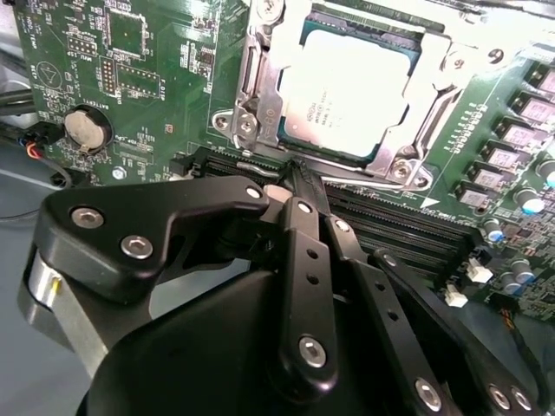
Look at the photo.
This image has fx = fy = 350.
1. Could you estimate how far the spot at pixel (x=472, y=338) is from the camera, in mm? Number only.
95
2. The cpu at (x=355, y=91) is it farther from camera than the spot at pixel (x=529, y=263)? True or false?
false
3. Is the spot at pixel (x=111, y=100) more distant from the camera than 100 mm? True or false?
true
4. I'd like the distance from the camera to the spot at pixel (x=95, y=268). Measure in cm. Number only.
6.8
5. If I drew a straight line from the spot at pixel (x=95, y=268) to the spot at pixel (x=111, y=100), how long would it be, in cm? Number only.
12.2
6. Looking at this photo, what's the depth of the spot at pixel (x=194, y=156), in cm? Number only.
16.2
